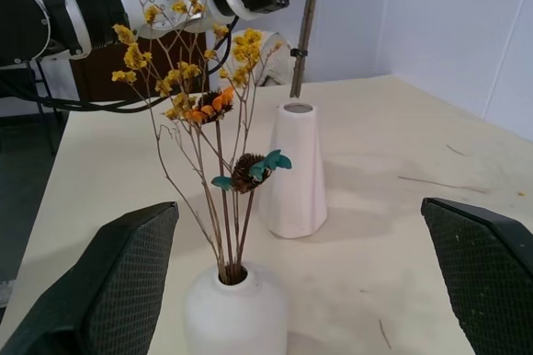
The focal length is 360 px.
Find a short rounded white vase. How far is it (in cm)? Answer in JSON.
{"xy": [237, 323], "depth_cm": 21.9}
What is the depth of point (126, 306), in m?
0.07
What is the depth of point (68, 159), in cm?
55.1
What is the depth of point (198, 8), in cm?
24.2
